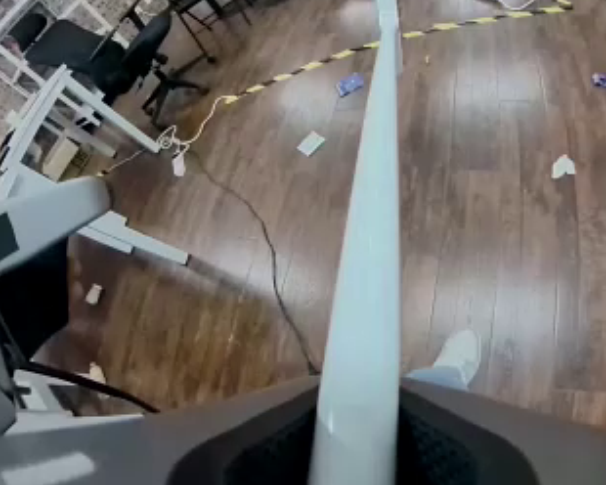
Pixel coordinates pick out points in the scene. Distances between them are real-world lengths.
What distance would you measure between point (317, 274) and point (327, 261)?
0.055 m

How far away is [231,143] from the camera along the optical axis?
4.804 ft

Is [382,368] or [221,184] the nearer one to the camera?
[382,368]

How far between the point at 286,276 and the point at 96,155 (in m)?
2.557

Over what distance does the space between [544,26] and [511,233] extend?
1.045 metres

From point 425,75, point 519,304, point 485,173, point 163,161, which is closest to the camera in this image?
point 519,304

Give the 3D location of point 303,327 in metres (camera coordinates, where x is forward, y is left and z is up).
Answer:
(0.934, 0.001, -0.271)

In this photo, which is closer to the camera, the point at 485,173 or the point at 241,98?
the point at 485,173

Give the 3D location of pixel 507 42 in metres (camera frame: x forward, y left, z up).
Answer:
(0.894, -0.828, 0.859)

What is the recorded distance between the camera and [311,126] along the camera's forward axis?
123.3 centimetres

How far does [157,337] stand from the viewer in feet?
4.144

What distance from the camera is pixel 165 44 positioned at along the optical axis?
2.884 meters

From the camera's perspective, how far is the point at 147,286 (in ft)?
4.632

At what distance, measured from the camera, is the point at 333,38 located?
4.677ft

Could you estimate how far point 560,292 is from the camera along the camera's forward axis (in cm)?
58.8

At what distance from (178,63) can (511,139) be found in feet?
8.919

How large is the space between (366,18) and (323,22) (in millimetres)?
303

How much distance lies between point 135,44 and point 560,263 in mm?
2418

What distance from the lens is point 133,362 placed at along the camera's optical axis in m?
1.298

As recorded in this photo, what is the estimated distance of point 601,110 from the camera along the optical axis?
63.1cm

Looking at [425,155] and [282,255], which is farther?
[282,255]

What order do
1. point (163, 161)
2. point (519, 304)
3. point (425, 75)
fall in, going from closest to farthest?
point (519, 304) → point (425, 75) → point (163, 161)

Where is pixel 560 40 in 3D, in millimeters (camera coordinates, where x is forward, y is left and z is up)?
(772, -1030, 857)
